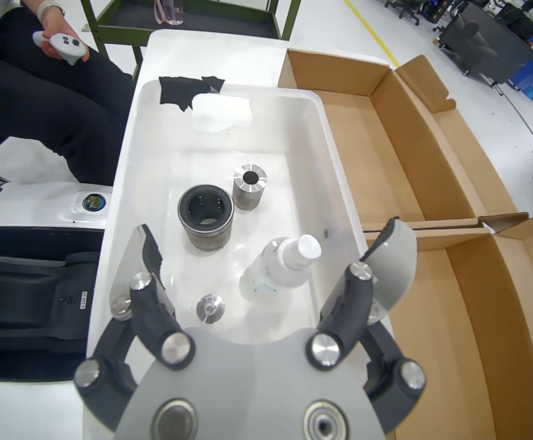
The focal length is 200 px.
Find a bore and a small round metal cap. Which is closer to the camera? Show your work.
Bore: pixel (250, 185), depth ~ 22.3 cm
Small round metal cap: pixel (210, 307), depth ~ 17.3 cm
Depths: 17.3 < 22.3
Closer to the camera: small round metal cap
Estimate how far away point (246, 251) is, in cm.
24.4
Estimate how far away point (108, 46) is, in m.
1.23
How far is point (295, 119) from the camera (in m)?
0.26
